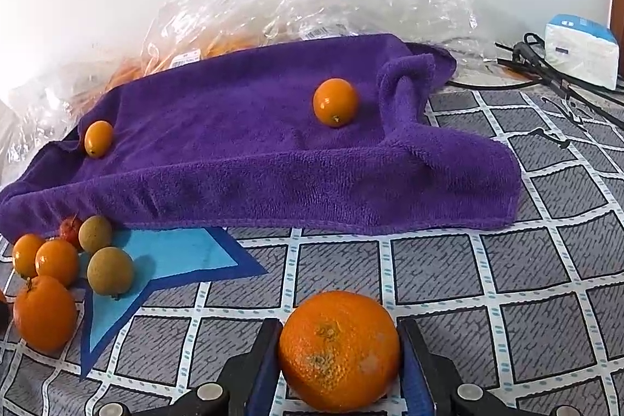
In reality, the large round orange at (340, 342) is 3.7 centimeters wide.
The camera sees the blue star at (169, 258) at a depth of 16.8 centimeters.
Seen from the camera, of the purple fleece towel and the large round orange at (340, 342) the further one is the purple fleece towel.
